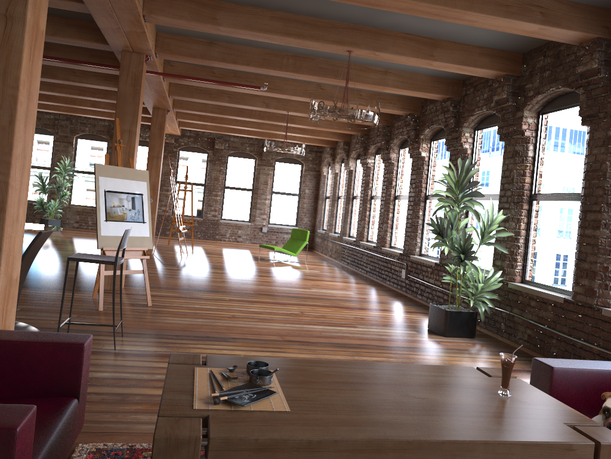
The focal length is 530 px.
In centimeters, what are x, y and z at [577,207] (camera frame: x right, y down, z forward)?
(278, 2, 542)

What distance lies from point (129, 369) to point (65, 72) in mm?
7217

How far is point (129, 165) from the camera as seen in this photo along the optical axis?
6830 millimetres

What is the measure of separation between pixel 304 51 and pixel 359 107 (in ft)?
6.09

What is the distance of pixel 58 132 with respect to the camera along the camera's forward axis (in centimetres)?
1515

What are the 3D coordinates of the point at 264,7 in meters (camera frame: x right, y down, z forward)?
(-0.44, -2.11, 5.64)

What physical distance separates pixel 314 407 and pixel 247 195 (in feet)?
48.1

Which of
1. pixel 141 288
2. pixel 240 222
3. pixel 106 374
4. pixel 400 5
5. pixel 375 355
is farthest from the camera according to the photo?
pixel 240 222

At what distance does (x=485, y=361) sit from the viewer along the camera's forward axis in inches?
203

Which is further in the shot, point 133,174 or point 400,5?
point 133,174

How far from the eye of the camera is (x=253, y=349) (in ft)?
15.5

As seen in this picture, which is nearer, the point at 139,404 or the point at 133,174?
the point at 139,404

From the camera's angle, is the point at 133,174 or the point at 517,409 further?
the point at 133,174

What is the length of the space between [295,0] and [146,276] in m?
3.47

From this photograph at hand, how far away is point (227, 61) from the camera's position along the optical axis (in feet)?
23.1

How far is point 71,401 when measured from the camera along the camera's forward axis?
229 centimetres

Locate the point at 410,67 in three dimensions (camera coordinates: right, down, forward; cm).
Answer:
(146, -190, 734)

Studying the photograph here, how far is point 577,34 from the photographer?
189 inches

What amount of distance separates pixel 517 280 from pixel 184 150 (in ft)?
39.3

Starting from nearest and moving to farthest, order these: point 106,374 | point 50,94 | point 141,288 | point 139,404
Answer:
1. point 139,404
2. point 106,374
3. point 141,288
4. point 50,94

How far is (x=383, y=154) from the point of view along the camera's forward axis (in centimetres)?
1085

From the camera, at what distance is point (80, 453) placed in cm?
255

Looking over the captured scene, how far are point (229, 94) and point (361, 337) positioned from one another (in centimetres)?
593
